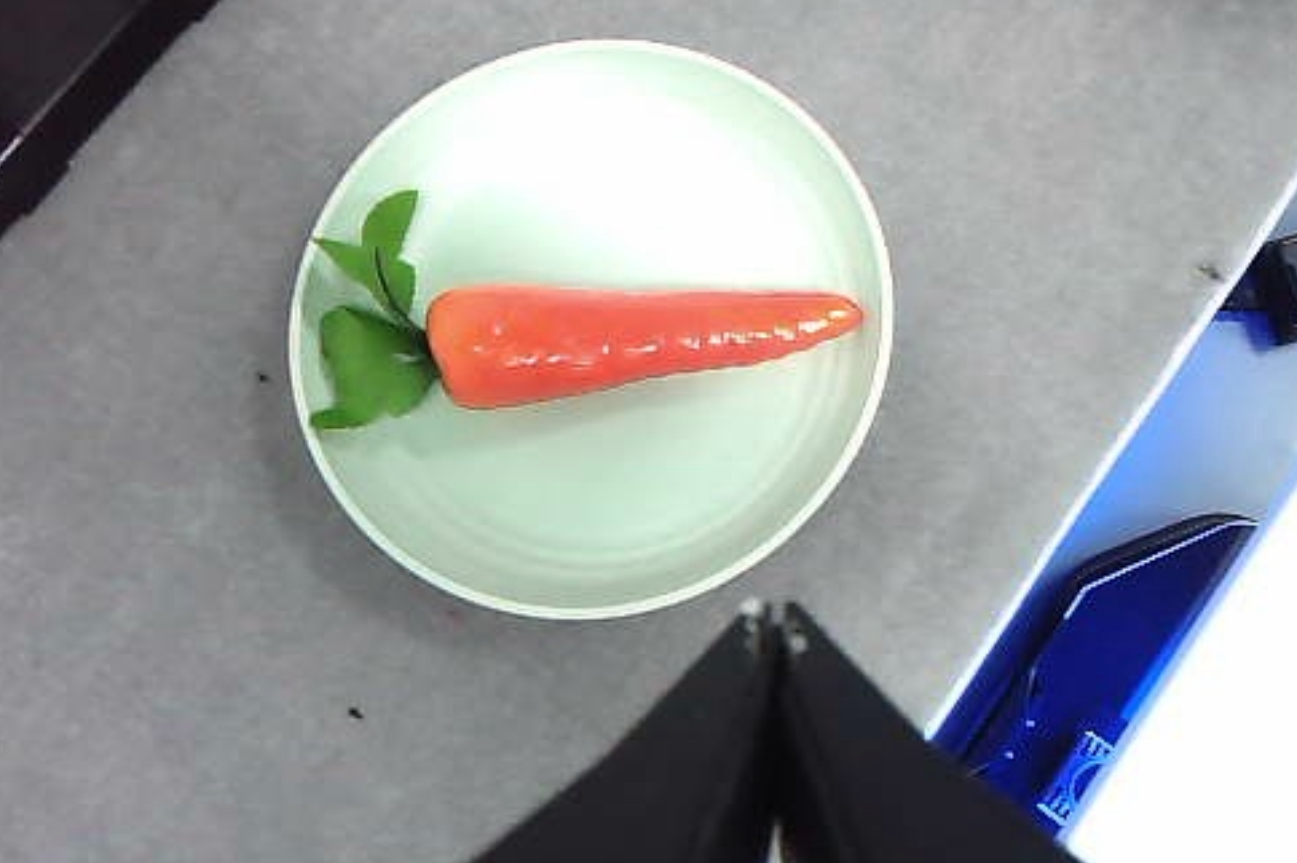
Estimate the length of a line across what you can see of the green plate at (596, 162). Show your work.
Actual size ≈ 19.9 cm
Edge pixels: (590, 41), (590, 617)
Size in pixels = 617 − 41 = 576 px
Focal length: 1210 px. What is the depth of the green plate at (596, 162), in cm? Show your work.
Distance = focal length × actual size ÷ size in pixels = 1210 × 19.9 ÷ 576 = 41.8 cm
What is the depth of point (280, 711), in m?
0.400
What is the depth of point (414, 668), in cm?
40.1
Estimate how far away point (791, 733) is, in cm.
10.4
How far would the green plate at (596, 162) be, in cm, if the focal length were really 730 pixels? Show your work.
Distance = focal length × actual size ÷ size in pixels = 730 × 19.9 ÷ 576 = 25.2 cm
